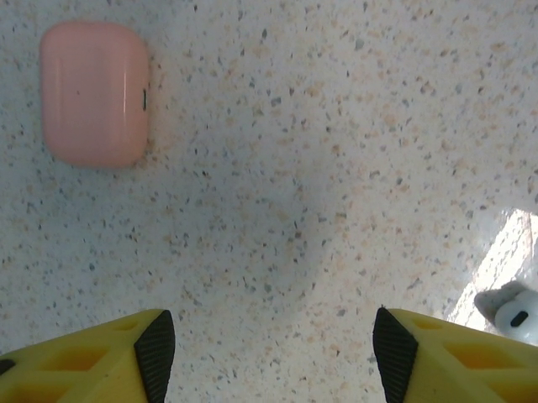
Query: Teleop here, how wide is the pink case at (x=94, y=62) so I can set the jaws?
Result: 1.7 in
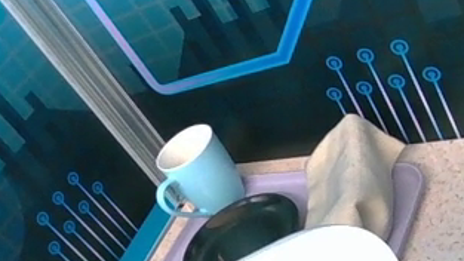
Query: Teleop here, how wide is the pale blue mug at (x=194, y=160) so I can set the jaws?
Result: 4.1 in
